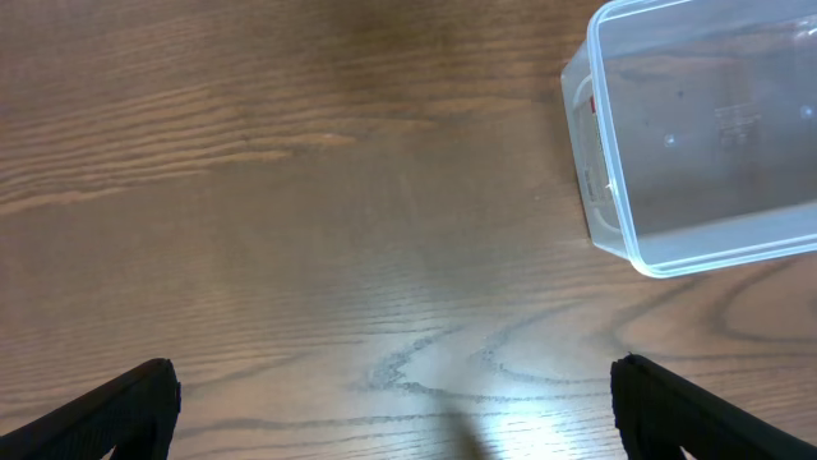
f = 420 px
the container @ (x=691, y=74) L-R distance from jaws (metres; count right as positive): +0.245
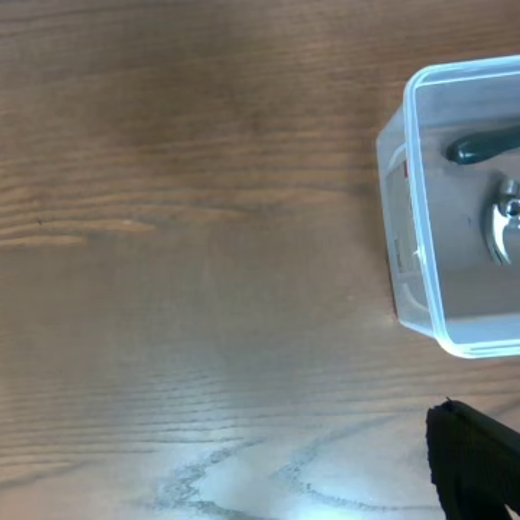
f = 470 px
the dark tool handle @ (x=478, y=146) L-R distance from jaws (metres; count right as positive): +0.221
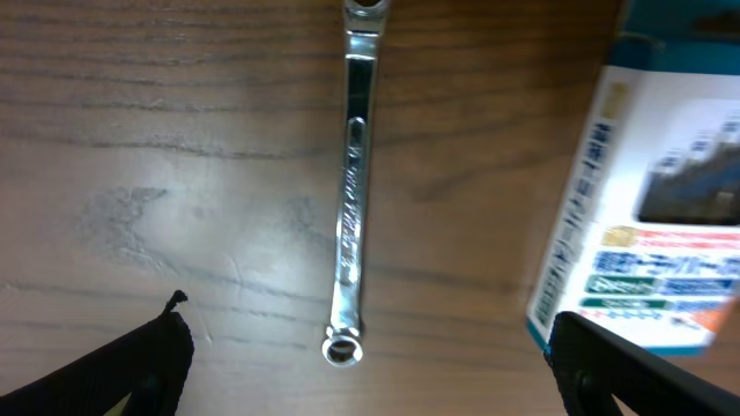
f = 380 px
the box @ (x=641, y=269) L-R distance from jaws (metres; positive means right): +0.109
